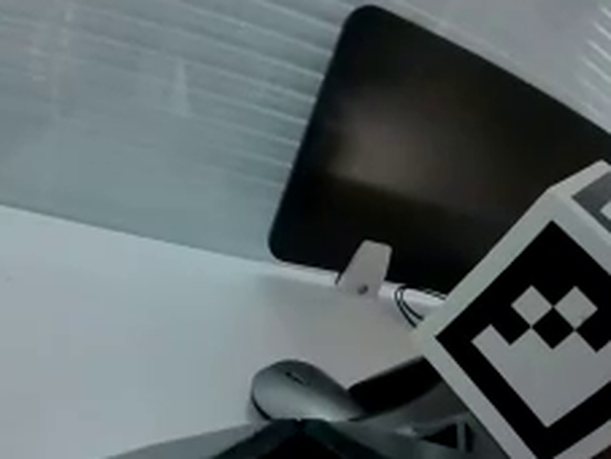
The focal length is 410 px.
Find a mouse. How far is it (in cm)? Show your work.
Position in the image: (290, 387)
Edges: (252, 390), (347, 390)
Span in pixels = 347 - 252 = 95 px
Actual span: about 5.8 cm
Depth = focal length * actual span / span in pixels = 410 * 5.8 / 95 = 25.0 cm
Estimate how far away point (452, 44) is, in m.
0.315
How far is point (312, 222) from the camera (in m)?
0.366
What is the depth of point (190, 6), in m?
0.309
